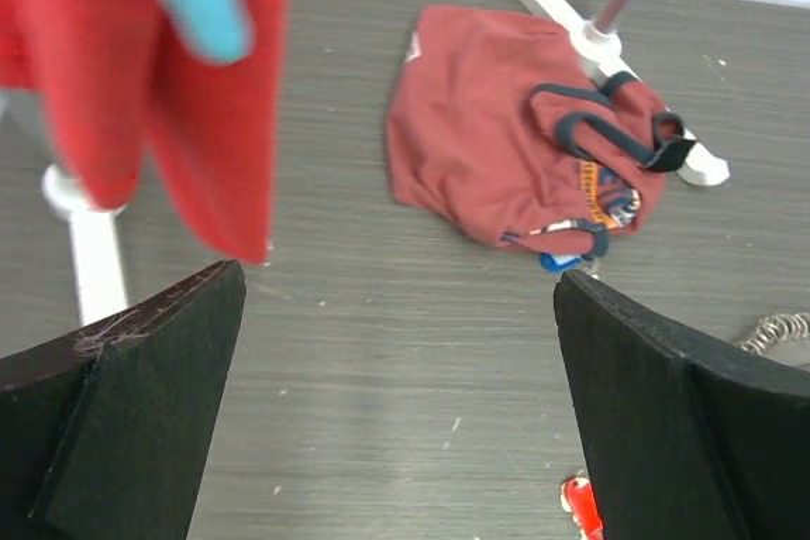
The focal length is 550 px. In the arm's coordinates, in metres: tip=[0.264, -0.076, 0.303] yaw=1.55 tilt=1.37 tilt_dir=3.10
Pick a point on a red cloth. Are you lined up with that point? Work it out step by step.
Red cloth: at (59, 14)
Where the gripper would land, going straight down: (349, 420)
Offset right in the picture ≈ -0.080 m
Offset up in the picture ≈ 0.037 m
Picture right, in the arm's axes = (cos(yaw), sin(yaw)) = (cos(1.55), sin(1.55)) = (0.021, 1.000)
Picture up, in the arm's axes = (-sin(yaw), cos(yaw)) = (-1.000, 0.021)
Move = offset right × picture right + offset up × picture up = -0.080 × (0.021, 1.000) + 0.037 × (-1.000, 0.021) = (-0.039, -0.079) m
Goal = tip + move = (0.264, -0.076) + (-0.039, -0.079) = (0.225, -0.155) m
Distance to move = √((-0.039)² + (-0.079)²) = 0.088 m
Lined up (within 0.02 m)? 0.088 ≥ 0.02, so no
